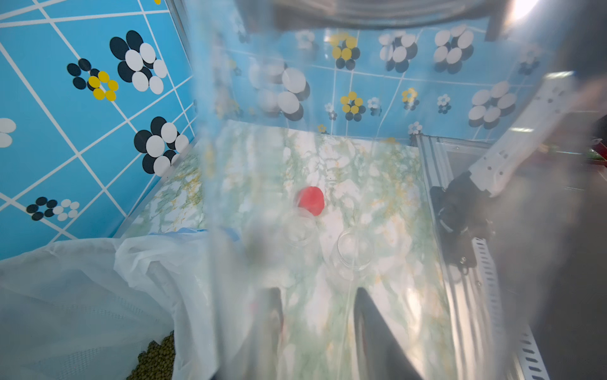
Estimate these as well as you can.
Q: Is the separation between the spot at 121,327 and the camera under 0.1 meters?
A: no
Q: Estimate depth: the spot at 463,86.
A: 0.600 meters
Q: Say how far the spot at 385,177 is from the spot at 463,86.
A: 0.319 meters
Q: Depth ordering question: the spot at 366,322 in front of the spot at 352,133 relative to the camera?
A: yes
Q: What's the z-distance of the spot at 407,232 from the camera?
A: 0.509 meters
Q: In three-dimensional space, how far apart are the spot at 407,232 and the spot at 366,322?
A: 0.491 meters
